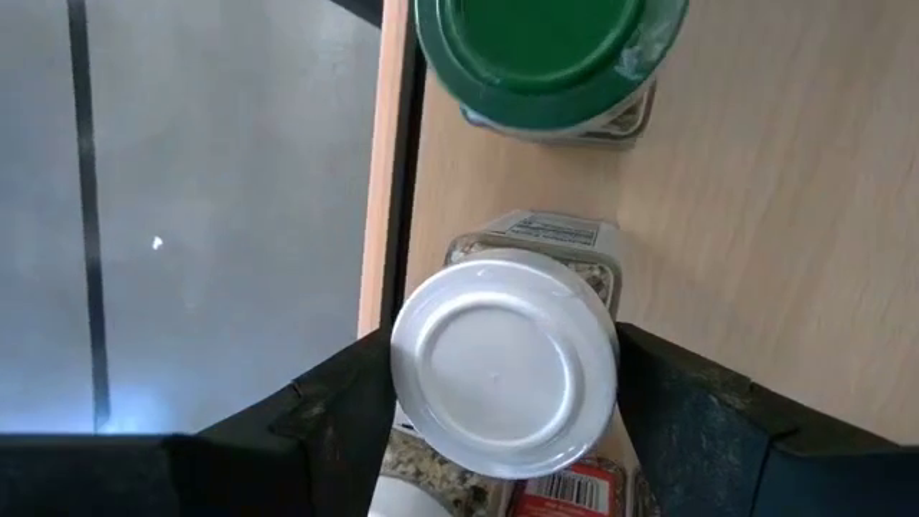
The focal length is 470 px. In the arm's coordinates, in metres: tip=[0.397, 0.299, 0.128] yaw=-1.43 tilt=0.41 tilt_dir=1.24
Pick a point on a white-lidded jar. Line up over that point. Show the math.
White-lidded jar: at (506, 345)
Spot straight below the gripper: (505, 343)
Gap right in the picture ≈ 0.007 m
Gap up in the picture ≈ 0.009 m
Picture right, in the arm's axes = (cos(yaw), sin(yaw)) = (cos(-1.43), sin(-1.43)) = (0.140, -0.990)
Picture up, in the arm's axes = (-sin(yaw), cos(yaw)) = (0.990, 0.140)
Move = gap right × picture right + gap up × picture up = 0.007 × (0.140, -0.990) + 0.009 × (0.990, 0.140) = (0.010, -0.006) m
Target = tip + move = (0.397, 0.299) + (0.010, -0.006) = (0.407, 0.293) m
Distance to move = √(0.010² + (-0.006)²) = 0.012 m
Lined up before the move (within 0.02 m)? 0.012 < 0.02, so yes
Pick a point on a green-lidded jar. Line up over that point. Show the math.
Green-lidded jar: at (543, 63)
Spot straight below the gripper: (505, 343)
Gap right in the picture ≈ 0.013 m
Gap up in the picture ≈ 0.056 m
Picture right, in the arm's axes = (cos(yaw), sin(yaw)) = (cos(-1.43), sin(-1.43)) = (0.140, -0.990)
Picture up, in the arm's axes = (-sin(yaw), cos(yaw)) = (0.990, 0.140)
Move = gap right × picture right + gap up × picture up = 0.013 × (0.140, -0.990) + 0.056 × (0.990, 0.140) = (0.057, -0.005) m
Target = tip + move = (0.397, 0.299) + (0.057, -0.005) = (0.454, 0.294) m
Distance to move = √(0.057² + (-0.005)²) = 0.057 m
Lined up before the move (within 0.02 m)? 0.057 ≥ 0.02, so no
